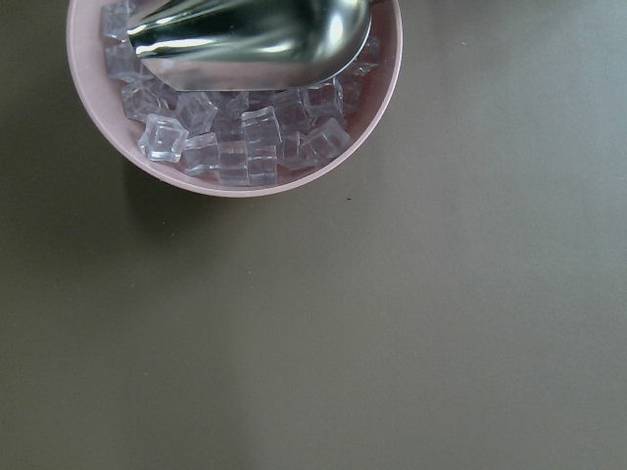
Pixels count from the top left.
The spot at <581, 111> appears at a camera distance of 38 cm.
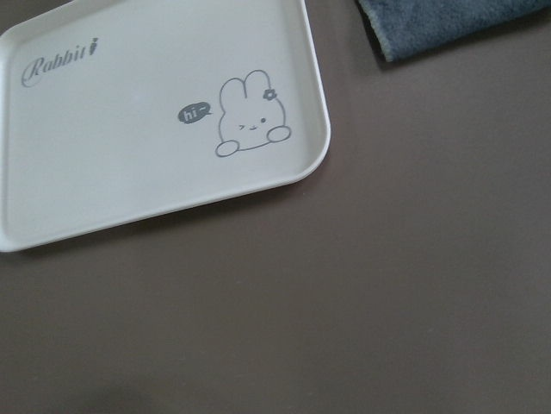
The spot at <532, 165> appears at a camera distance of 25 cm.
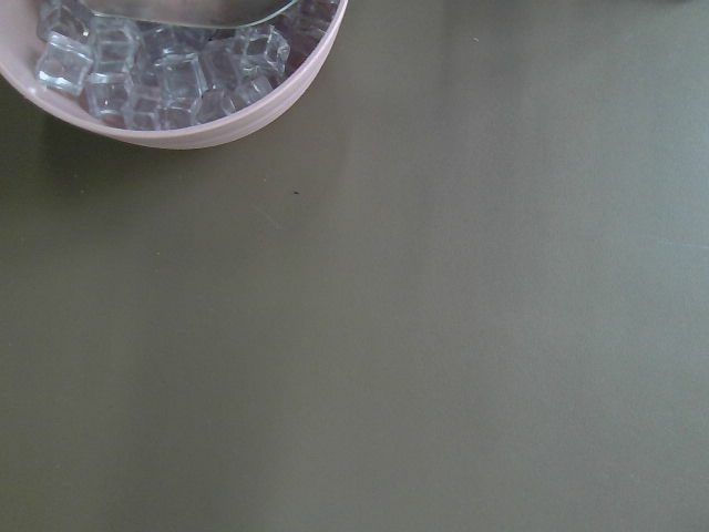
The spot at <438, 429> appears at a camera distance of 32 cm.
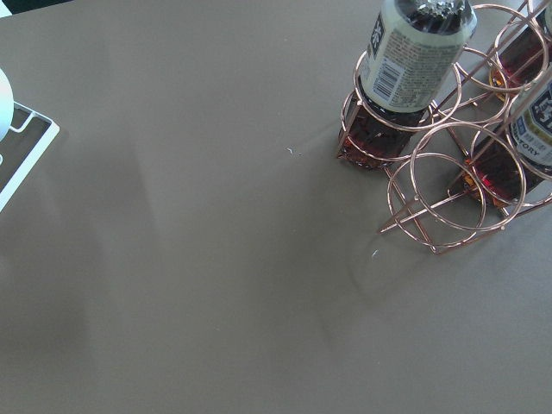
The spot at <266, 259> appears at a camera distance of 39 cm.
